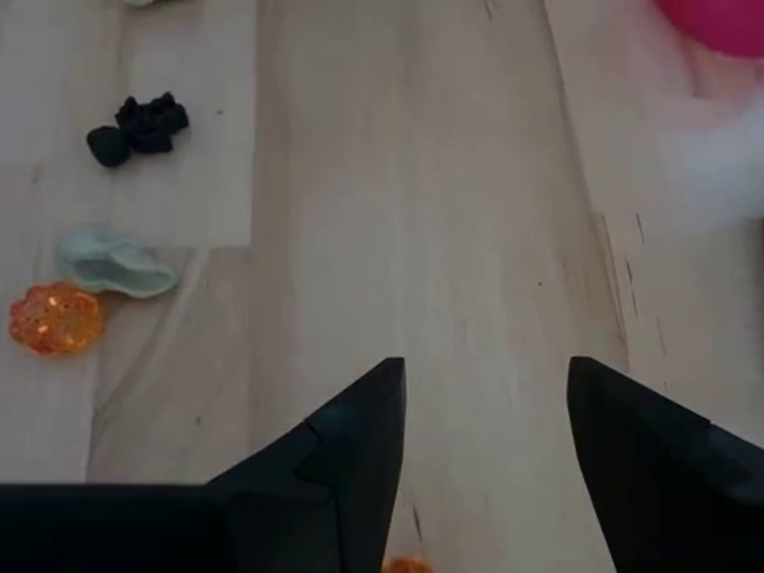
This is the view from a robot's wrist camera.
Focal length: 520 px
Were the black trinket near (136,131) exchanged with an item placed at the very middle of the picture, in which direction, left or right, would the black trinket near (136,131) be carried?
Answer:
Right
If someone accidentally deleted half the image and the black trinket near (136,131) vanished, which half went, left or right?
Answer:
Left
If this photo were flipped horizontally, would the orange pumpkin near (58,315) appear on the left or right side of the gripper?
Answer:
Right
